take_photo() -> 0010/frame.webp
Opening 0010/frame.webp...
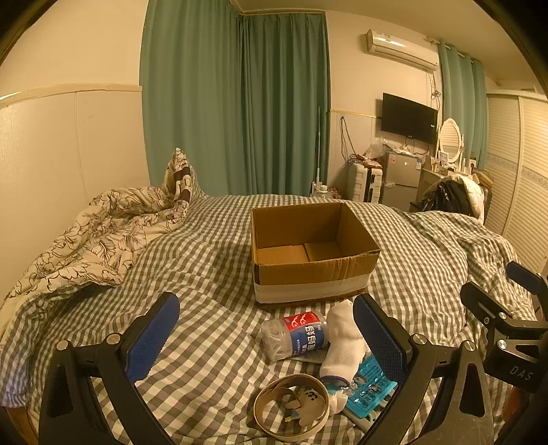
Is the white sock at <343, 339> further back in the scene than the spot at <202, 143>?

No.

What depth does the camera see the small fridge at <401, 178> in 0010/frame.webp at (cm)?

165.3 cm.

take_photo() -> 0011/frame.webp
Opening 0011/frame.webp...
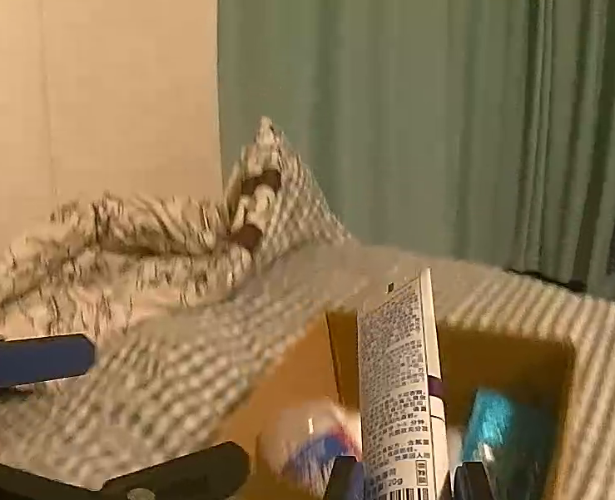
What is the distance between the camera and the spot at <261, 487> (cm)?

29.2 cm.

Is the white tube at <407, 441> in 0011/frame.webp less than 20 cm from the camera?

Yes.

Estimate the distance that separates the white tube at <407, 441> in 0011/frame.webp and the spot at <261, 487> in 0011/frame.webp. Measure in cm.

20.7 cm.

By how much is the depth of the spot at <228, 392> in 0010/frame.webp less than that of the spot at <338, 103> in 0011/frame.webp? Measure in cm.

103.5 cm.

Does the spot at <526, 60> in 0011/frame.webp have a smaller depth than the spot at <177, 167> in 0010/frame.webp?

No.

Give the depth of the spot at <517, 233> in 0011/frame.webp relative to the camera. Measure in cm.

224.0 cm.

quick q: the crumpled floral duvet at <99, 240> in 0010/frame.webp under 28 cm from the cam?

No.

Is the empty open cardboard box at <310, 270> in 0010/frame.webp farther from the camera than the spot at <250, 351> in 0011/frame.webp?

No.

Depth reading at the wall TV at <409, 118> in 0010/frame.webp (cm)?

160.5 cm.

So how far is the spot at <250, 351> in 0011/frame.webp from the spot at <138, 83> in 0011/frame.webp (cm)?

50.1 cm.

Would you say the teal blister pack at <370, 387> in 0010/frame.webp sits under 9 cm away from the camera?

No.

